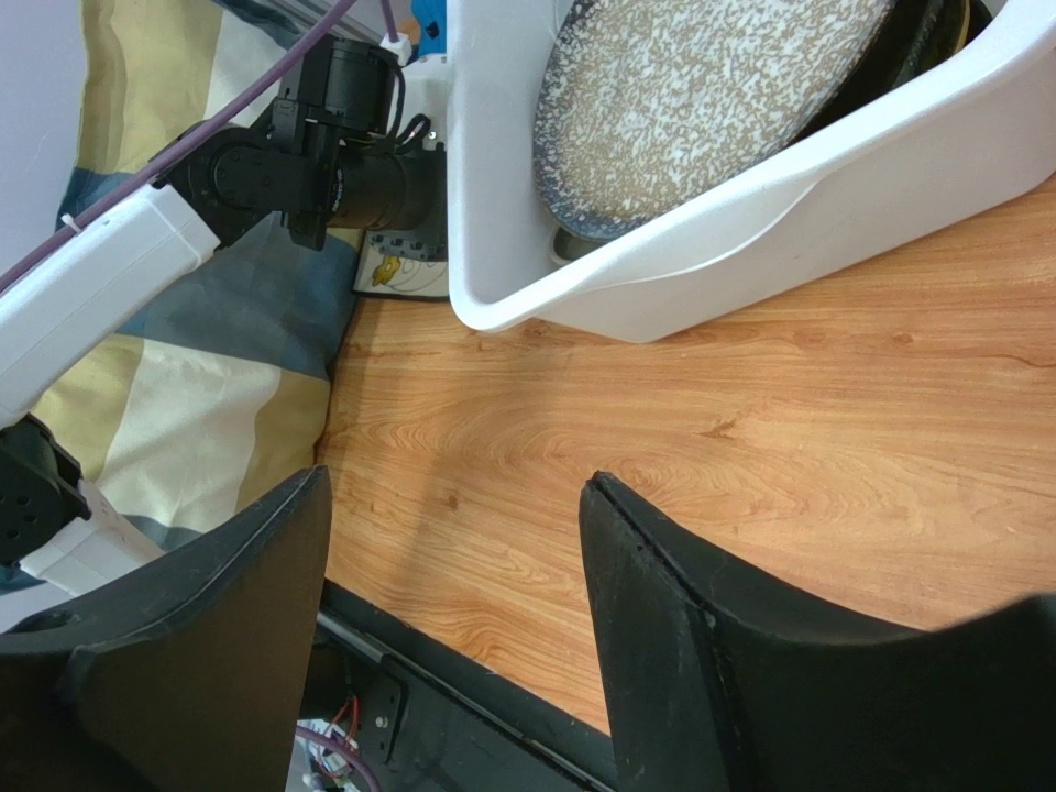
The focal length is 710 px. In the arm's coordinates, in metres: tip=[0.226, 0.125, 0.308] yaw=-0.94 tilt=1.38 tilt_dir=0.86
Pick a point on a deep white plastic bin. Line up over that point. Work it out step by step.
Deep white plastic bin: pixel (964, 139)
Spot straight below the gripper: (949, 586)
Gap right in the picture ≈ 0.072 m
Gap up in the picture ≈ 0.159 m
Picture right, in the arm's axes = (cos(yaw), sin(yaw)) = (cos(-0.94), sin(-0.94)) = (0.590, -0.808)
Picture up, in the arm's axes = (-sin(yaw), cos(yaw)) = (0.808, 0.590)
Move = gap right × picture right + gap up × picture up = 0.072 × (0.590, -0.808) + 0.159 × (0.808, 0.590) = (0.171, 0.036) m
Goal = tip + move = (0.226, 0.125) + (0.171, 0.036) = (0.397, 0.161) m
Distance to move = √(0.171² + 0.036²) = 0.175 m
Lined up before the move (within 0.02 m)? 0.175 ≥ 0.02, so no
